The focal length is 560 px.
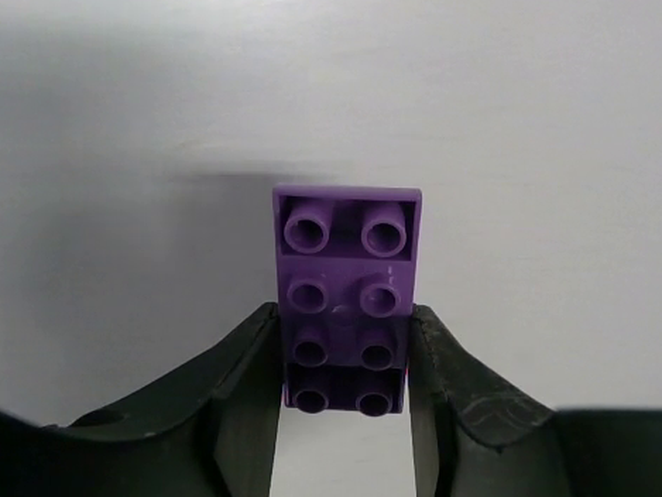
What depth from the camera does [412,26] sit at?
0.174 meters

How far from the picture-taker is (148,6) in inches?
5.72

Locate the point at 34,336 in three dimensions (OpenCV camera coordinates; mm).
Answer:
(-85, 26, 164)

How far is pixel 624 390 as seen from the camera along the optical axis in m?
0.295

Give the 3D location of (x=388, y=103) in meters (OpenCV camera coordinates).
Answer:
(0.019, -0.047, 0.181)

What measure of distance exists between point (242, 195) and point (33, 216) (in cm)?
5.7

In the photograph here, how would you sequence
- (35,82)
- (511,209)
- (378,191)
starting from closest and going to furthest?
(378,191)
(35,82)
(511,209)

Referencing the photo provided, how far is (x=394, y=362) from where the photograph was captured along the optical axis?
131 millimetres

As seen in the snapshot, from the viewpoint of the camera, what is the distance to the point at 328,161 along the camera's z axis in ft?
0.590

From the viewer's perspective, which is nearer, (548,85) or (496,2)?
(496,2)

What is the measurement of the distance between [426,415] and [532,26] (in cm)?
15.4

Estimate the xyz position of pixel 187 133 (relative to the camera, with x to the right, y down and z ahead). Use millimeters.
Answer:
(-41, -33, 160)

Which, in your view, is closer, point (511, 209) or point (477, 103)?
point (477, 103)

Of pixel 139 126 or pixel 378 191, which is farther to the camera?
pixel 139 126

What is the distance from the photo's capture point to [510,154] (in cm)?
20.7

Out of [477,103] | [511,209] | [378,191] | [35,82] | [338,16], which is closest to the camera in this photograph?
[378,191]

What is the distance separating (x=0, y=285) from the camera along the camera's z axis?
0.512 feet

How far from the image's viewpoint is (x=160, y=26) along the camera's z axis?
0.485ft

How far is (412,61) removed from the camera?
7.02 inches

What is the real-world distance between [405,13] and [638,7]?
4.05 inches

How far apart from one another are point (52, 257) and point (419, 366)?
0.110 metres

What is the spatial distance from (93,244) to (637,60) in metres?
0.211

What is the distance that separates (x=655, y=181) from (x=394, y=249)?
0.620 feet
